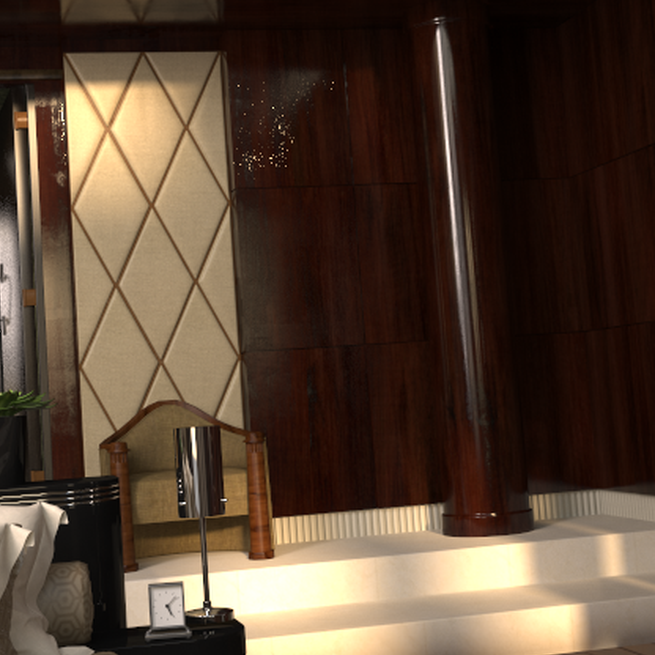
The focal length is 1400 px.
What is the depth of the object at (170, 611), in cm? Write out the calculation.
Opposite edges: (168, 582), (168, 640)
Real span ≈ 11.1 cm
Span in the image = 640 − 582 = 58 px
Distance from the camera = focal length × real span ÷ span in the image = 1400 × 11.1 ÷ 58 = 267.9 cm
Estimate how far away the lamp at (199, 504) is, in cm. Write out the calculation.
Opposite edges: (195, 426), (210, 622)
Real span ≈ 39.8 cm
Span in the image = √((210 − 195)² + (622 − 426)²) = 197 px
Distance from the camera = focal length × real span ÷ span in the image = 1400 × 39.8 ÷ 197 = 282.8 cm
